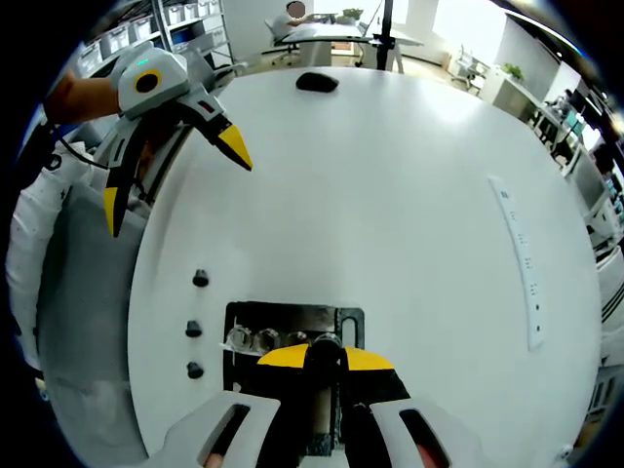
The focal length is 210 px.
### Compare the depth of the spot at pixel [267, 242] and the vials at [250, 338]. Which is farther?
The spot at pixel [267, 242]

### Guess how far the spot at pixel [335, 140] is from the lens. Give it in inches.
About 11.1 inches

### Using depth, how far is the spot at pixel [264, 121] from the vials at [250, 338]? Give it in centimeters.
About 34.4 centimeters

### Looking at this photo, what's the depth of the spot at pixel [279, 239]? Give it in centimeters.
About 22.1 centimeters

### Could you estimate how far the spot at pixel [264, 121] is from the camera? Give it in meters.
About 0.309 meters

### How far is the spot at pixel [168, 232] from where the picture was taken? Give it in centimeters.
About 22.8 centimeters

